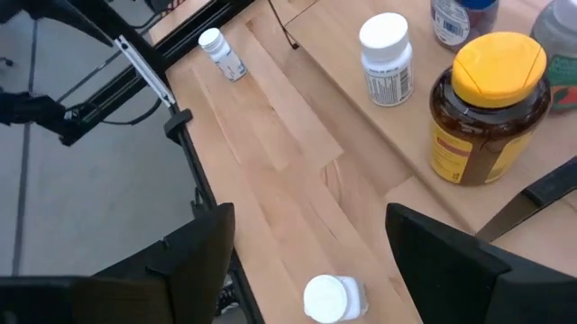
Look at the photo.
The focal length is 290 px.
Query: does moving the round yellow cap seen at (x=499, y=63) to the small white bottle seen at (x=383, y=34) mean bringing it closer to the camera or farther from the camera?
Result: Farther.
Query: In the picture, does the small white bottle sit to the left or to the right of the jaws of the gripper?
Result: Right.
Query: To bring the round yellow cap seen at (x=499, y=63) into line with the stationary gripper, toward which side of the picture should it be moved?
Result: Left.
